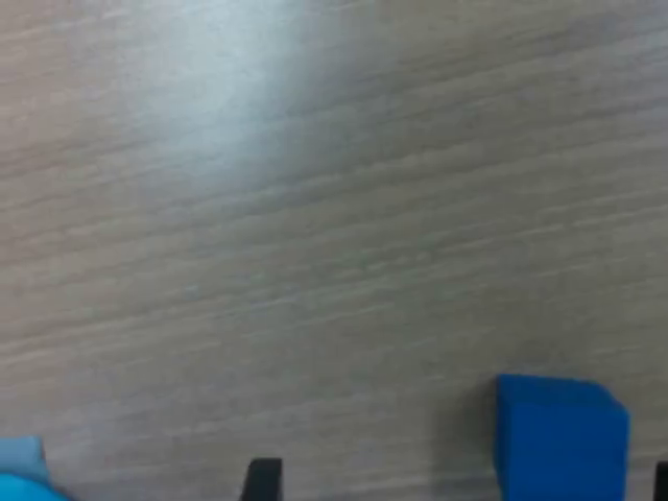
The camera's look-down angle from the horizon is 82°.
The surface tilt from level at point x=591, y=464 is 1°.
